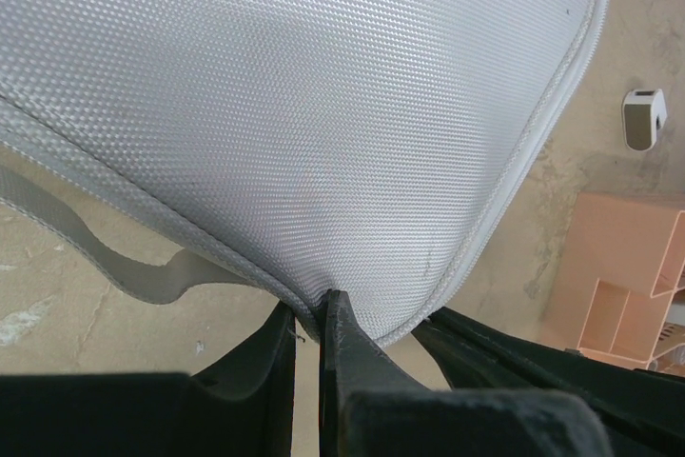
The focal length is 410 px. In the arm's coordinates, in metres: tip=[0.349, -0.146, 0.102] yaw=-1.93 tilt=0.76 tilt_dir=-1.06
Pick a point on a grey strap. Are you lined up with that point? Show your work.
Grey strap: pixel (120, 267)
Spot straight below the gripper: (317, 301)
Gap right in the picture: about -0.058 m
Gap up in the picture: about -0.002 m
Picture right, in the arm's axes = (cos(yaw), sin(yaw)) = (cos(-1.93), sin(-1.93)) = (-0.352, -0.936)
Picture up, in the arm's axes = (-sin(yaw), cos(yaw)) = (0.936, -0.352)
Move = gap right * picture right + gap up * picture up = -0.058 * (-0.352, -0.936) + (-0.002) * (0.936, -0.352) = (0.019, 0.055) m
New position = tip + move = (0.349, -0.146) + (0.019, 0.055) = (0.368, -0.091) m
Distance to move = sqrt(0.019^2 + 0.055^2) = 0.058 m
Lined up (within 0.02 m)? 0.058 >= 0.02, so no
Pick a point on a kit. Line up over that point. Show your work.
Kit: pixel (310, 124)
Spot straight below the gripper: (317, 301)
Gap right in the picture: about -0.005 m
Gap up in the picture: about 0.062 m
Picture right, in the arm's axes = (cos(yaw), sin(yaw)) = (cos(-1.93), sin(-1.93)) = (-0.352, -0.936)
Picture up, in the arm's axes = (-sin(yaw), cos(yaw)) = (0.936, -0.352)
Move = gap right * picture right + gap up * picture up = -0.005 * (-0.352, -0.936) + 0.062 * (0.936, -0.352) = (0.060, -0.017) m
New position = tip + move = (0.349, -0.146) + (0.060, -0.017) = (0.409, -0.163) m
Distance to move = sqrt(0.060^2 + (-0.017)^2) = 0.062 m
Already lined up (within 0.02 m)? 0.062 >= 0.02, so no
